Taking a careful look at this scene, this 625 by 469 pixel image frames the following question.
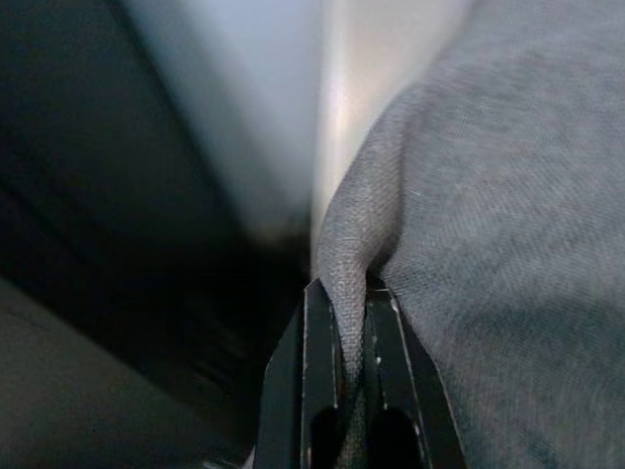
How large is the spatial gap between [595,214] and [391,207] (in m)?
0.05

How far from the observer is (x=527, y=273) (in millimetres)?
90

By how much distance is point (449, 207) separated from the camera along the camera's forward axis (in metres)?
0.10

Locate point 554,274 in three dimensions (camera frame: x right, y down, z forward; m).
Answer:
(0.054, 0.009, 0.089)

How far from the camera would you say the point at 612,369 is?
8.3cm

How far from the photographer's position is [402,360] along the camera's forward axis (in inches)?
2.95

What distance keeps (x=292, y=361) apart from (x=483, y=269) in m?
0.05

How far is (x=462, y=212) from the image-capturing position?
9.9 centimetres

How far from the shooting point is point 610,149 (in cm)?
9.9

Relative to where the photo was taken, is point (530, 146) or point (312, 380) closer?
point (312, 380)

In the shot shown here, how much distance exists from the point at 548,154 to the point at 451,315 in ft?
0.16

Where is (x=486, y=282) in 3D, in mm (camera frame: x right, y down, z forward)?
(39, 11, 91)

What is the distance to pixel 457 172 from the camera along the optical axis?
0.10 m

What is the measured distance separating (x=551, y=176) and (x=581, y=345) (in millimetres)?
39

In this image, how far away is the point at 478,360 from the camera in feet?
0.29

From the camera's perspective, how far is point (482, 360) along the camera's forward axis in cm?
8.7

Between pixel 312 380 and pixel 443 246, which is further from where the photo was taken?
pixel 443 246

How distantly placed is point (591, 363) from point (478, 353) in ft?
0.07

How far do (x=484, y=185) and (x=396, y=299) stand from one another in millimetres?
38

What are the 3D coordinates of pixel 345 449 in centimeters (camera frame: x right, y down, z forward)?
(0.6, 3.9, 7.4)

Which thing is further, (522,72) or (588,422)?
(522,72)
